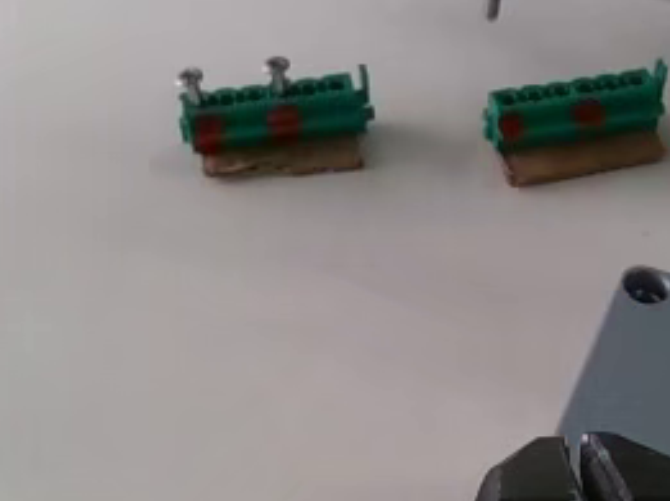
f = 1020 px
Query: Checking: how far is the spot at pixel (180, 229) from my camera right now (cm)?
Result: 26 centimetres from the camera.
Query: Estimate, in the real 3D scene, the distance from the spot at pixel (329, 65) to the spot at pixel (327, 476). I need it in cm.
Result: It comes to 14 centimetres.
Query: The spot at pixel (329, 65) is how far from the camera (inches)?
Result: 12 inches or so.
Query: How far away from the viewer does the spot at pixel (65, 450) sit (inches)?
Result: It's about 9 inches away.
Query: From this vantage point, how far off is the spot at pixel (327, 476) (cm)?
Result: 21 centimetres from the camera.
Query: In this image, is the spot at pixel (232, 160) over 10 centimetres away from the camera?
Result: yes
